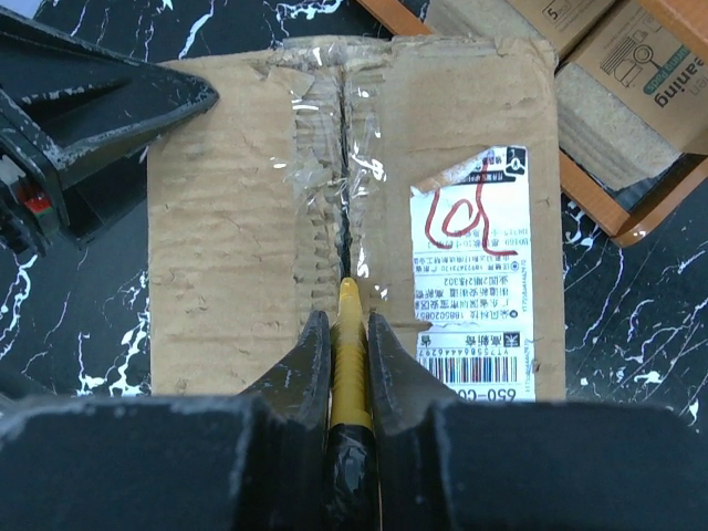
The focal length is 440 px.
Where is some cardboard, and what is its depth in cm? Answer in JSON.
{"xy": [631, 54], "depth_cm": 29.1}
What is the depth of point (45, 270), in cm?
40.3
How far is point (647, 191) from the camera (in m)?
0.346
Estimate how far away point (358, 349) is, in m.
0.121
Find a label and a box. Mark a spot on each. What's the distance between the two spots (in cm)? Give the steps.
Label: at (470, 227), depth ~ 18.7 cm
Box: at (251, 183), depth ~ 19.3 cm
Offset across the image ~ 9.8 cm
Depth offset = 19.3 - 18.7 = 0.6 cm
Total distance = sqrt(offset across the image**2 + depth offset**2) = sqrt(9.8**2 + 0.6**2) = 9.8 cm
